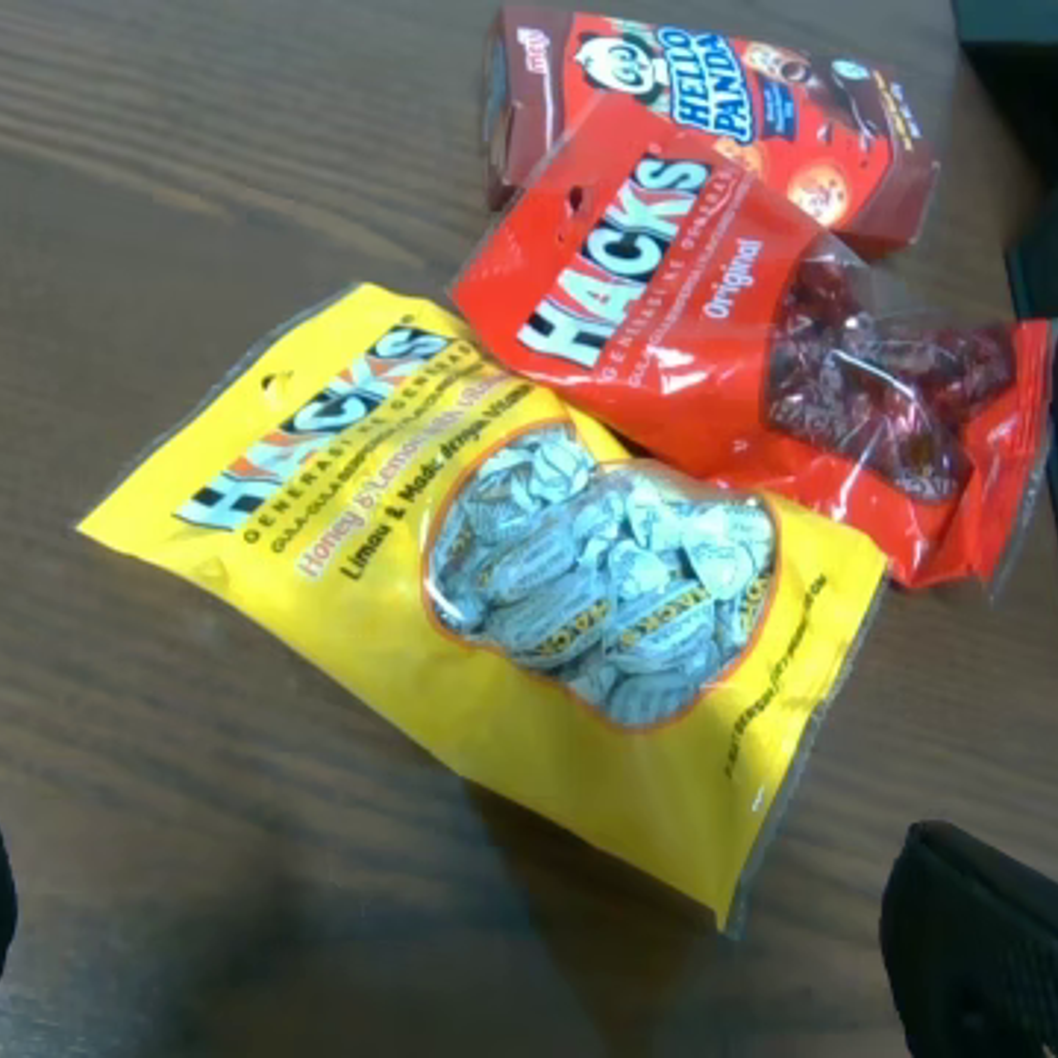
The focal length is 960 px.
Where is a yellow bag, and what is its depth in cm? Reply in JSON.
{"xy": [589, 618], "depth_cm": 18.8}
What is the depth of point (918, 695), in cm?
23.7
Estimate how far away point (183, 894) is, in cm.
18.4
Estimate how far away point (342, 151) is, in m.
0.322
